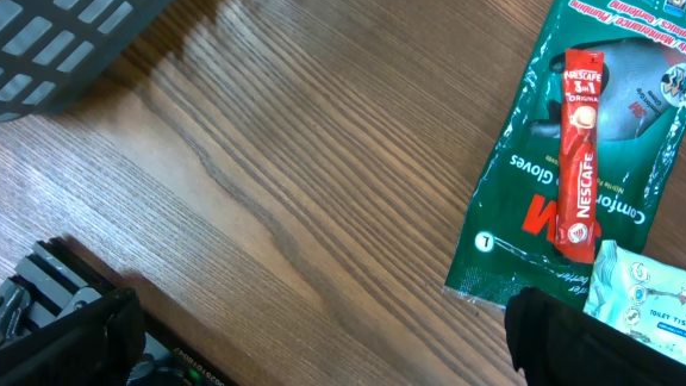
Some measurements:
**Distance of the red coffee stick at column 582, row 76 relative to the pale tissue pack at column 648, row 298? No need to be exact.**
approximately 0.16 m

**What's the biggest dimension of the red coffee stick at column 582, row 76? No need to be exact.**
approximately 0.15 m

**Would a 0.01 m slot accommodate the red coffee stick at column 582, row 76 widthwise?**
nope

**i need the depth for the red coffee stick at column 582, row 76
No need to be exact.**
approximately 0.28 m

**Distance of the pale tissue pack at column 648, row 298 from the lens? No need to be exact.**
approximately 0.27 m

